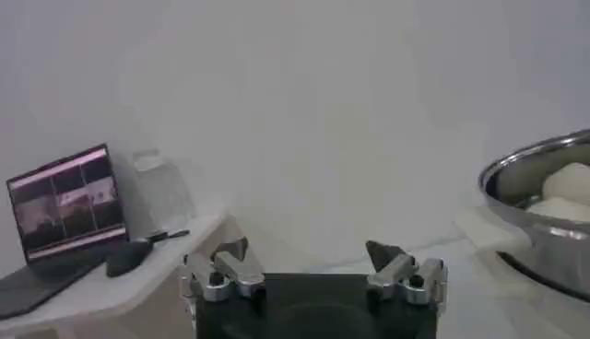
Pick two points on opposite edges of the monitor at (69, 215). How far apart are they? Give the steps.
Actual size ≈ 24.1 cm
Opposite edges: (56, 161), (77, 248)
Size in the image = √((77 − 56)² + (248 − 161)²) = 89 px
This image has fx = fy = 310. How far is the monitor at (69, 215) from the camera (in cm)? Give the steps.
Distance from the camera = focal length × actual size / size in the image = 310 × 24.1 / 89 = 83.9 cm
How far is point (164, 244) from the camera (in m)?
0.655
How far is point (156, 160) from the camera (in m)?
0.727
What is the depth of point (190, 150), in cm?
75.3
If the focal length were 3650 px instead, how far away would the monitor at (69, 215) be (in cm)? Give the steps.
Distance from the camera = focal length × actual size / size in the image = 3650 × 24.1 / 89 = 988.4 cm
